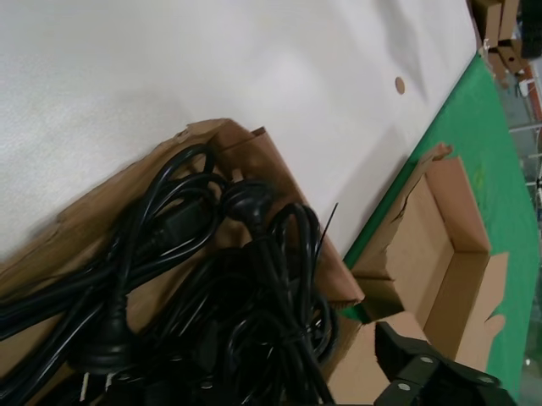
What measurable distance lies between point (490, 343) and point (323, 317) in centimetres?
53.0

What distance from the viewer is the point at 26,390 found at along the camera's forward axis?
0.529 feet

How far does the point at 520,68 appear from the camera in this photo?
1.57 m

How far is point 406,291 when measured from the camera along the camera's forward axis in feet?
1.43

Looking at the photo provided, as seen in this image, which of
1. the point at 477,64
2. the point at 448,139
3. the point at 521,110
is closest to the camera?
the point at 448,139

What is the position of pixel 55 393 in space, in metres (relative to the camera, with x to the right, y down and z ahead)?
(-0.120, 0.104, 0.181)

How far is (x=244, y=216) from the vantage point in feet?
0.73

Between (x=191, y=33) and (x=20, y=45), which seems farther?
(x=191, y=33)

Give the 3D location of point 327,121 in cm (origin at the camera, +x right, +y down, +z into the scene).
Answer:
(6.1, -9.3, 36.9)

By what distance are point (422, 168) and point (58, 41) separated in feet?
1.28

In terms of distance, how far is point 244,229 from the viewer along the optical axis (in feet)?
0.90

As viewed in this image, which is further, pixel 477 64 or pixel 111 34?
pixel 477 64

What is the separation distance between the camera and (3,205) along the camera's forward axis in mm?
178

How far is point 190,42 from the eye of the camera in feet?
0.86

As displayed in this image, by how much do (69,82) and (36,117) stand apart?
3.0 cm

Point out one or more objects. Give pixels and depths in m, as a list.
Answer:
- plug (102, 347): 0.167 m

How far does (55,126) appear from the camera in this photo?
0.20 metres

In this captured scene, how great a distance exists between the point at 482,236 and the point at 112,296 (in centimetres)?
51.6
